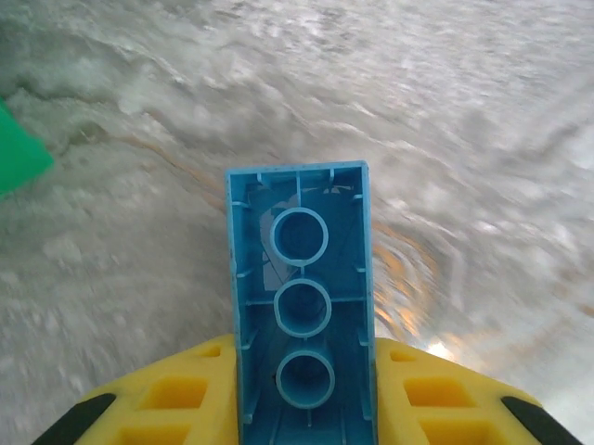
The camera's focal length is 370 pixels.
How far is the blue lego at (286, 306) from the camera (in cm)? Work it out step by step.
Real size: about 3.0 cm
Edges: (234, 309), (372, 302)
Size in pixels = sqrt((372 - 234)^2 + (309 - 302)^2) = 138 px
Depth = focal length * real size / size in pixels = 370 * 3.0 / 138 = 8.0 cm
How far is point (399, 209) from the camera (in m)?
0.122
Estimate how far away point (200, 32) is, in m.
0.113
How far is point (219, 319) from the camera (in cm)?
11.1
